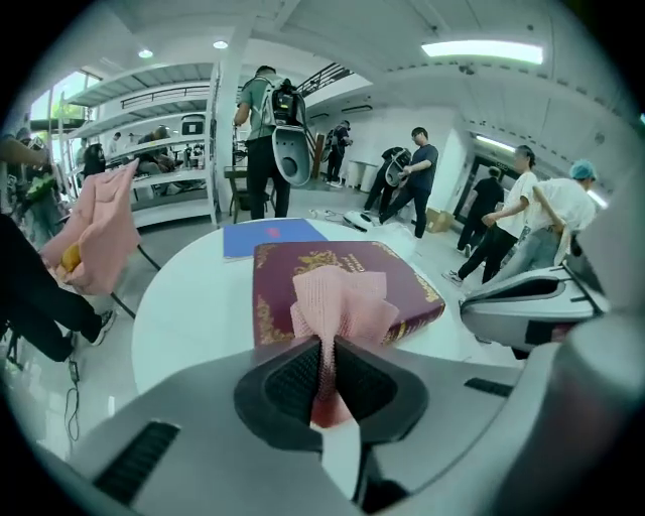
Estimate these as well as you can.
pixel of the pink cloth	(338, 301)
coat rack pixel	No coat rack in view.
